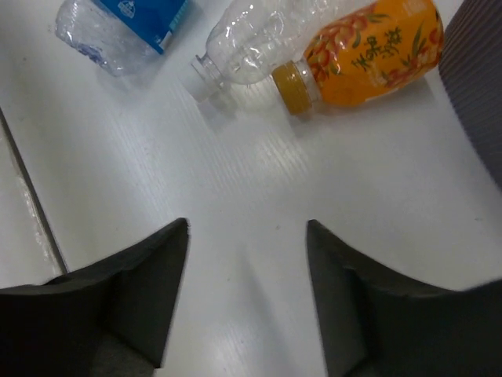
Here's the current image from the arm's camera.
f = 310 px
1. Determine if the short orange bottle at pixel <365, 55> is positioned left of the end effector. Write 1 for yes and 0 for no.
0
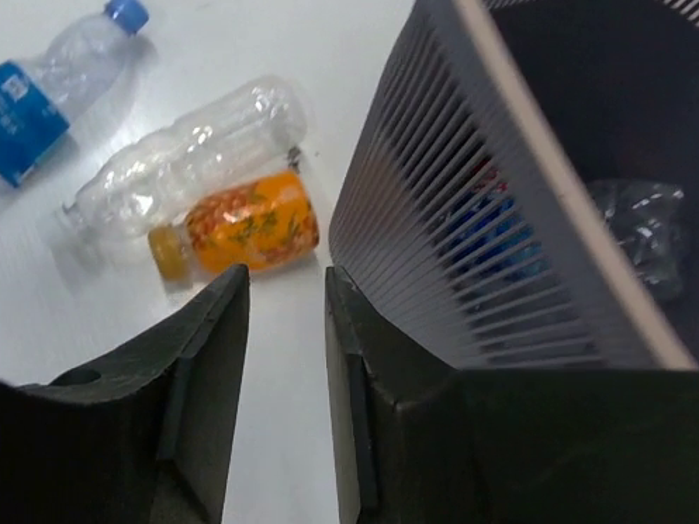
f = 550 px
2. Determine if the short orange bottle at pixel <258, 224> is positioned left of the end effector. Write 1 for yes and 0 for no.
1
